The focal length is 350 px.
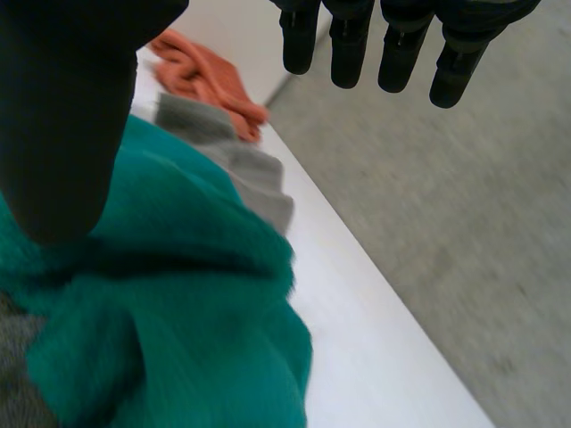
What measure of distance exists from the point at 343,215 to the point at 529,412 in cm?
44.3

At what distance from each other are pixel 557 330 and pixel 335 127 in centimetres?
54.9

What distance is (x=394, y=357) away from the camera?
0.477 m

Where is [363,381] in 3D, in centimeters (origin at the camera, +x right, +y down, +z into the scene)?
(9.0, 18.9, 38.8)

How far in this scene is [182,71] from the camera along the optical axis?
550mm

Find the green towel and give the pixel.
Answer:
(178,312)

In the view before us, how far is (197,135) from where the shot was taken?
0.451 m

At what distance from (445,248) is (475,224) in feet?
0.212

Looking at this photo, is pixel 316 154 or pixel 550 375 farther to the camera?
pixel 316 154

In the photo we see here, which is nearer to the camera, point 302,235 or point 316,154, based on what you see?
point 302,235

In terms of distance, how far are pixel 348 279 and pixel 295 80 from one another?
579 mm

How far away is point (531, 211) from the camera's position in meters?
0.549

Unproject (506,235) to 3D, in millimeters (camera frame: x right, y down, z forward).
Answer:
(363, 40, 565)

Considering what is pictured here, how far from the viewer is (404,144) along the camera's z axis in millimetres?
699

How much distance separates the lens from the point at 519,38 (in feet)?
1.948

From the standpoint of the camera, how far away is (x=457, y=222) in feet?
2.018

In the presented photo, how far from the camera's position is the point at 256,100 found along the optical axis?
0.926 meters
